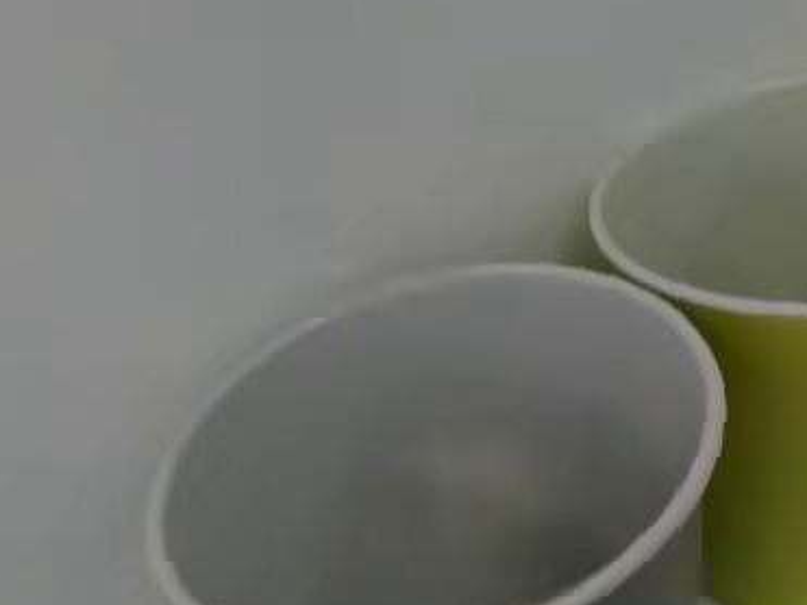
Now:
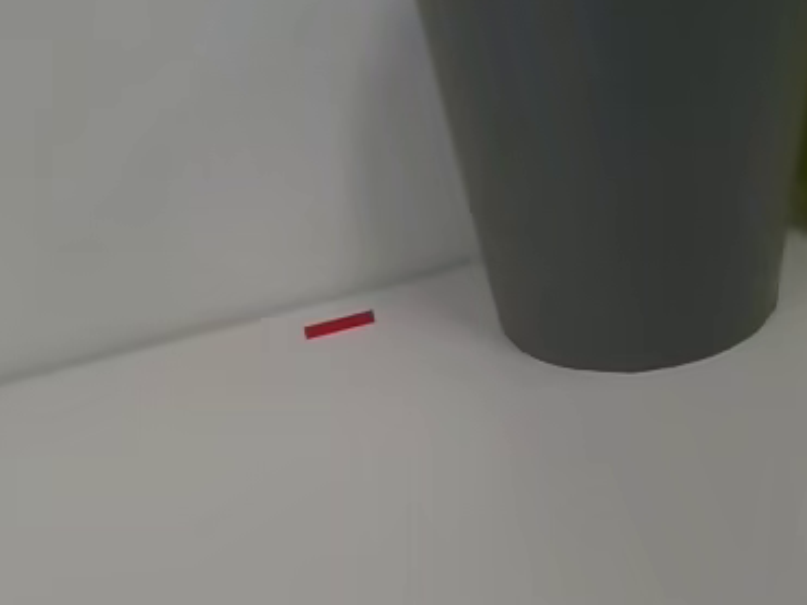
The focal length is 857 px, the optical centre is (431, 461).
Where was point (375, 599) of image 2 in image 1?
out of view
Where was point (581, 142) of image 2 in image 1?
out of view
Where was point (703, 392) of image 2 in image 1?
out of view
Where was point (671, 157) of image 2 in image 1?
out of view
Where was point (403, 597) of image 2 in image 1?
out of view
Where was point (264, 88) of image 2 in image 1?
out of view
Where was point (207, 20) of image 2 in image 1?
out of view
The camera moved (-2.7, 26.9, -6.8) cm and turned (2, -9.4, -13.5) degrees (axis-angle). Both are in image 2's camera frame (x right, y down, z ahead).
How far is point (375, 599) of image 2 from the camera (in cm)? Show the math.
Same point in image 1: out of view, so can't triangulate
Depth by eye ≈ 34.0 cm
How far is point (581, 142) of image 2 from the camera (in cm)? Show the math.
Same point in image 1: out of view, so can't triangulate
Depth by eye ≈ 36.7 cm
